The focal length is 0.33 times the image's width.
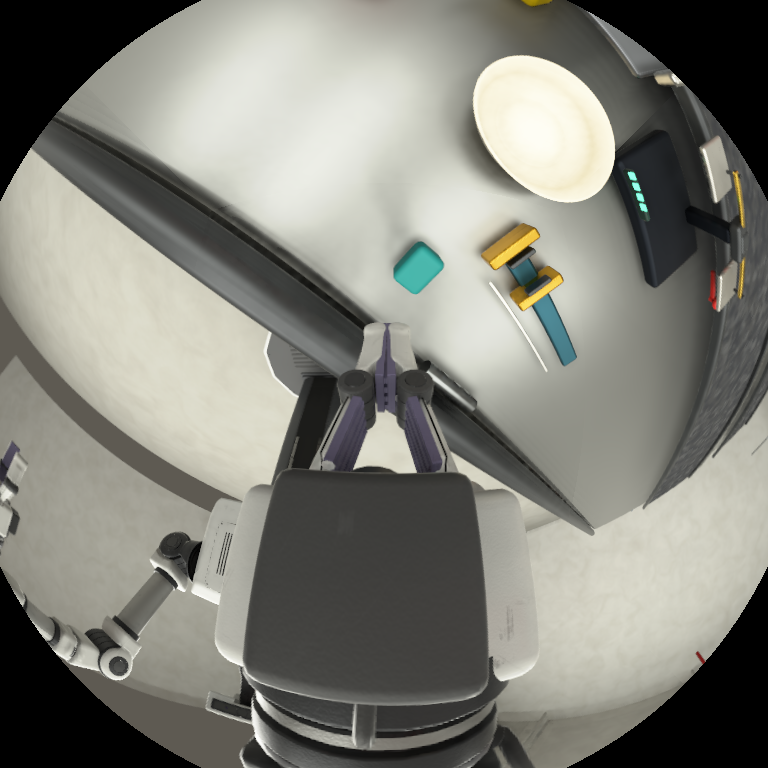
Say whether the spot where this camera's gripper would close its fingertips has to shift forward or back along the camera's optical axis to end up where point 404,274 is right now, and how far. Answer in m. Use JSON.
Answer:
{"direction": "forward", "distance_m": 0.071}

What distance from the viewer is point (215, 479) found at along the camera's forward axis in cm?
280.2

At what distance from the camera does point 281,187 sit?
0.17 m

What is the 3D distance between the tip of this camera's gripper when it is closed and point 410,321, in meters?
0.15

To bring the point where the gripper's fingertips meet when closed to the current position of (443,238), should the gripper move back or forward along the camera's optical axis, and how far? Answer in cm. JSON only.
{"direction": "forward", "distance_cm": 7.4}

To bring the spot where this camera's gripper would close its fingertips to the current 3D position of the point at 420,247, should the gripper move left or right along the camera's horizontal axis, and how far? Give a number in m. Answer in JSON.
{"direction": "right", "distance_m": 0.029}

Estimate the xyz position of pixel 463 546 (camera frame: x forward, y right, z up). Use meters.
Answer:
(0.028, 0.010, -0.021)

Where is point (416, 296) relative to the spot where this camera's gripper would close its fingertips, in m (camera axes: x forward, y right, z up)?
(0.118, 0.032, 0.075)

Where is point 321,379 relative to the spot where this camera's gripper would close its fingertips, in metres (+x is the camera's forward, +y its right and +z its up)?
(0.963, -0.275, 0.004)

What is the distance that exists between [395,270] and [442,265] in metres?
0.04

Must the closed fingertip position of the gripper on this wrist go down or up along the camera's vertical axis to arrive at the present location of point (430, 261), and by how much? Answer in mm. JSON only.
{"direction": "up", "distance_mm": 88}

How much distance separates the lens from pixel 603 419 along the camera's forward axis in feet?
1.29

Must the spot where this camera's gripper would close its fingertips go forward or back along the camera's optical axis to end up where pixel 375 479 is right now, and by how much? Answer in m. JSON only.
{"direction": "back", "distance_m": 0.100}

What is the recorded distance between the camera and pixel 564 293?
23.4 cm

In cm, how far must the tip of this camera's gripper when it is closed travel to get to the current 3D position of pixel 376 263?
13.9

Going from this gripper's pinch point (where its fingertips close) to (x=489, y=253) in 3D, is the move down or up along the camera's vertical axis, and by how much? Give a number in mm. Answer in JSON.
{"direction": "up", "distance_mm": 104}

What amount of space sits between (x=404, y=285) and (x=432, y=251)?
40 millimetres

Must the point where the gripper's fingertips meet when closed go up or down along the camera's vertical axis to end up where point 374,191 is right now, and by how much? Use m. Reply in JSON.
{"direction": "up", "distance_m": 0.154}

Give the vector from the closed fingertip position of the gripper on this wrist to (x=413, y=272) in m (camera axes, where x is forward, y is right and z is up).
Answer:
(0.070, 0.024, 0.080)

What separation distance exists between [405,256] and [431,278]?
3.2cm
